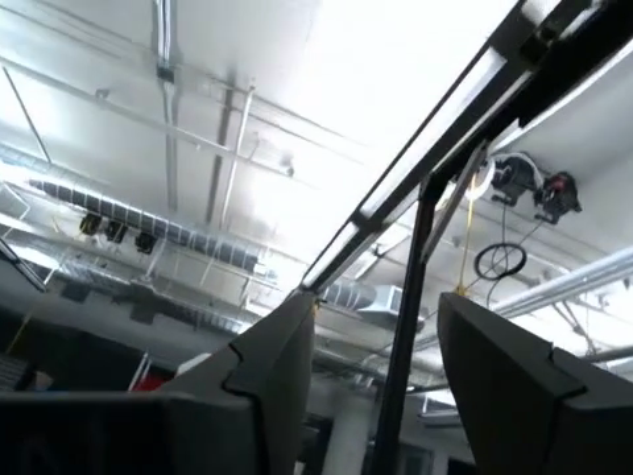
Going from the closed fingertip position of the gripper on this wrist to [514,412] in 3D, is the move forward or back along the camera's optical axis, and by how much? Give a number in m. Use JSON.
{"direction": "back", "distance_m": 0.040}

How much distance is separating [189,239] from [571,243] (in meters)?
3.27

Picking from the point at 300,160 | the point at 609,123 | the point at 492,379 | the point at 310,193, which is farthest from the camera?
the point at 310,193

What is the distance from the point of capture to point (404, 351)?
860 millimetres

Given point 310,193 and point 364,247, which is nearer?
point 364,247

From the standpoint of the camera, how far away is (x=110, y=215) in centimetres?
413.5

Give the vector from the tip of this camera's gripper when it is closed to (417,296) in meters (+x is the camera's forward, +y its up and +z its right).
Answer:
(0.813, -0.108, 0.204)

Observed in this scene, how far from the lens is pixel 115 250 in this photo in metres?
4.68

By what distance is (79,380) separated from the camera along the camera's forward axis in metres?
4.32

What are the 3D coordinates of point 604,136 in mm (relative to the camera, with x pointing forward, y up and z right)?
(2005, 499, 1422)

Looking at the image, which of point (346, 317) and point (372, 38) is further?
point (346, 317)

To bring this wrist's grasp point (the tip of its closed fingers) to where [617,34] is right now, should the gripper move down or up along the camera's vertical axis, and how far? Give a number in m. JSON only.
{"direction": "up", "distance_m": 0.332}

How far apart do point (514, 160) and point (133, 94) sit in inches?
100.27

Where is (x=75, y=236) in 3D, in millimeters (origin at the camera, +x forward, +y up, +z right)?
(4627, 6, -2508)

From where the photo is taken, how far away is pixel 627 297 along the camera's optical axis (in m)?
3.12

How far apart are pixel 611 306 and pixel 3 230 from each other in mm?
5758

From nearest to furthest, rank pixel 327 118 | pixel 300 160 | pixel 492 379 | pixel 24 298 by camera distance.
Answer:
1. pixel 492 379
2. pixel 327 118
3. pixel 300 160
4. pixel 24 298

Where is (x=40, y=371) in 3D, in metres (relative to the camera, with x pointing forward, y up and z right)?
(4.234, -1.283, -2.637)

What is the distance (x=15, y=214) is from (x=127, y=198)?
1.34 meters

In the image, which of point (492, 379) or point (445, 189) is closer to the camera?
point (492, 379)

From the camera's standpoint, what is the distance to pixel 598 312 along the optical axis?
3.31 meters

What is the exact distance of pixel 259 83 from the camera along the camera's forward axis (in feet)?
8.79

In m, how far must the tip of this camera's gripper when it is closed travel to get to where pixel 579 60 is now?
0.78

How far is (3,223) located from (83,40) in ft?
8.48

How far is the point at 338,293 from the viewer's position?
4.17 meters

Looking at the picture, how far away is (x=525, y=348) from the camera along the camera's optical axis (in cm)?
7.0

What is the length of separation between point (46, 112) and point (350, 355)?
4175mm
